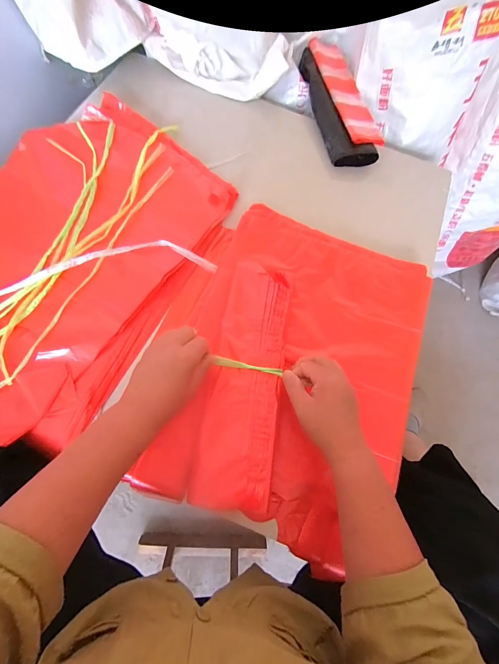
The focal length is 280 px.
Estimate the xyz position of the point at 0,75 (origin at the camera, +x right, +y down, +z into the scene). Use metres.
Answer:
(-0.460, -0.475, 0.526)

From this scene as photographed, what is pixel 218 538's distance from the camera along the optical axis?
727 millimetres

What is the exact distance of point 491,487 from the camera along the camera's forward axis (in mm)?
874

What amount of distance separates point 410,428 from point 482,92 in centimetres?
81.5

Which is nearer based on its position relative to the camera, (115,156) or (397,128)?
(115,156)

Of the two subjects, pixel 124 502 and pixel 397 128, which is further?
pixel 124 502

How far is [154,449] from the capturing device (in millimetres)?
404

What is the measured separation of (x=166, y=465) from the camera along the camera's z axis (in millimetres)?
401

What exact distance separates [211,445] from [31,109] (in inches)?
30.21

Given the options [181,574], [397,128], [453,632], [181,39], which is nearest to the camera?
[453,632]

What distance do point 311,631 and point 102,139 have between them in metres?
0.806

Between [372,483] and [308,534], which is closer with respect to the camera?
[372,483]

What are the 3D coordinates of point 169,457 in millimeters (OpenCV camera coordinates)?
(-114, 179, 403)

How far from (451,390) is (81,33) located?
1.294 m

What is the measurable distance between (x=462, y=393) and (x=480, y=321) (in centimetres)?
26.1

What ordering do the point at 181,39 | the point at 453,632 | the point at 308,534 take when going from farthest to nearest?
the point at 181,39
the point at 308,534
the point at 453,632

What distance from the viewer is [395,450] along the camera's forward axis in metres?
0.421

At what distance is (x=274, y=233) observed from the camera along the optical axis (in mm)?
509

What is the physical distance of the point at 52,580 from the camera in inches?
9.62

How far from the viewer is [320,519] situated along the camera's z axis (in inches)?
15.50

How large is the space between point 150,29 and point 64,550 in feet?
2.849

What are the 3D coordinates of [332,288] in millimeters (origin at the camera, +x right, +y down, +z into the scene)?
(149, -78, 512)

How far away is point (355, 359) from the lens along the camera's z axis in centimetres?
47.6
